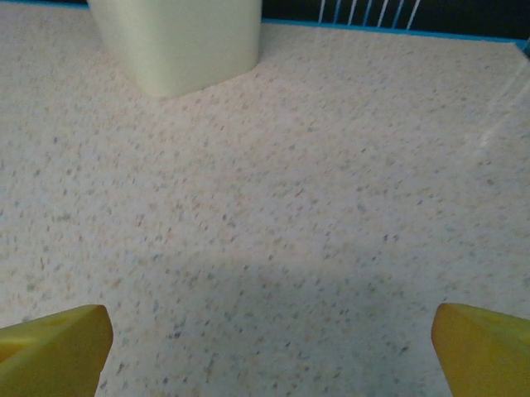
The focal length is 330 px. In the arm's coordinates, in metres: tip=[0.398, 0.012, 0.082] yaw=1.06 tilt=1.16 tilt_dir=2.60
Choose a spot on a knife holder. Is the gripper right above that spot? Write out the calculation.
Knife holder: pixel (178, 42)
Going straight down, the gripper lands at: (259, 376)
Offset right in the picture ~ -0.065 m
Offset up in the picture ~ 0.211 m
Picture right, in the arm's axes = (cos(yaw), sin(yaw)) = (cos(1.06), sin(1.06)) = (0.489, 0.872)
Picture up, in the arm's axes = (-sin(yaw), cos(yaw)) = (-0.872, 0.489)
Move = offset right * picture right + offset up * picture up = -0.065 * (0.489, 0.872) + 0.211 * (-0.872, 0.489) = (-0.216, 0.046) m
New position = tip + move = (0.398, 0.012) + (-0.216, 0.046) = (0.182, 0.058) m
Distance to move = sqrt((-0.216)**2 + 0.046**2) = 0.221 m
Lined up (within 0.02 m)? 0.221 >= 0.02, so no
